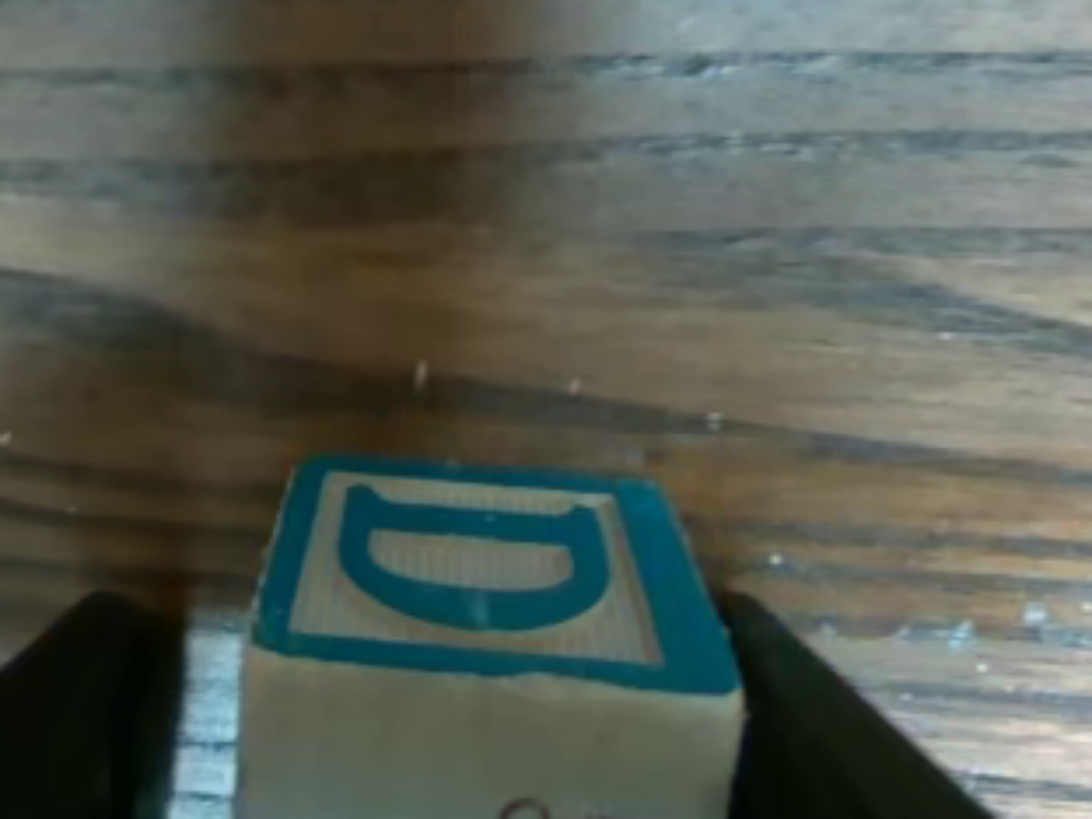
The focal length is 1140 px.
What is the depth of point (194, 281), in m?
0.090
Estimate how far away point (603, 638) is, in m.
0.071
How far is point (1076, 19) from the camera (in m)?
0.084
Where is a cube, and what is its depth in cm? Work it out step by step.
Pixel: (495, 712)
Endpoints: (243, 672), (733, 672)
Apparent size = 733 - 243 = 490 px
True size ≈ 3.0 cm
Distance = focal length × true size / apparent size = 1140 × 3.0 / 490 = 7.0 cm
